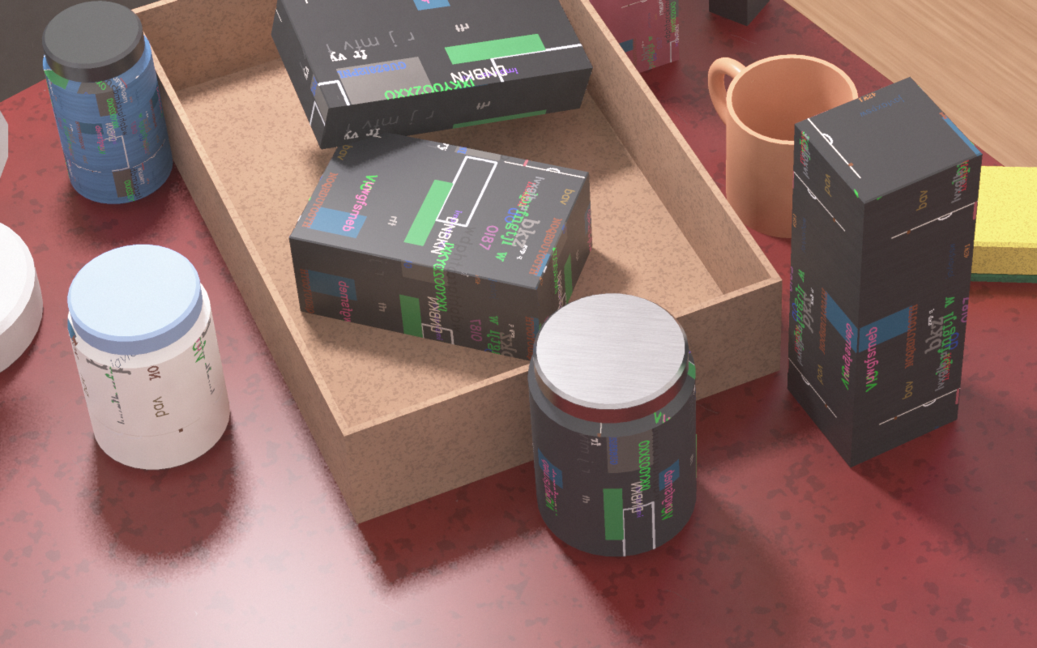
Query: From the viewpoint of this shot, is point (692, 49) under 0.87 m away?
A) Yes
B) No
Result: B)
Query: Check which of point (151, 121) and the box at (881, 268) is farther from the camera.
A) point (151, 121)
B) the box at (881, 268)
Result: A)
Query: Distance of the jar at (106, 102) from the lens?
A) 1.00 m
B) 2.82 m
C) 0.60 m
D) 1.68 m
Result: D)
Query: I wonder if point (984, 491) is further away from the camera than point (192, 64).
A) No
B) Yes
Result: A)
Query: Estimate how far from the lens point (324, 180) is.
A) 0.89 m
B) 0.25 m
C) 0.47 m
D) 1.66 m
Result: D)
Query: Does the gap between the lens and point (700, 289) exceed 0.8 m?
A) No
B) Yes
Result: B)
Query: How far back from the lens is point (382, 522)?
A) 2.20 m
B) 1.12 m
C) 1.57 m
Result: C)
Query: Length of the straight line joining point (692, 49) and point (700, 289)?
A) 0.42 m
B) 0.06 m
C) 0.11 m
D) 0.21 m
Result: D)
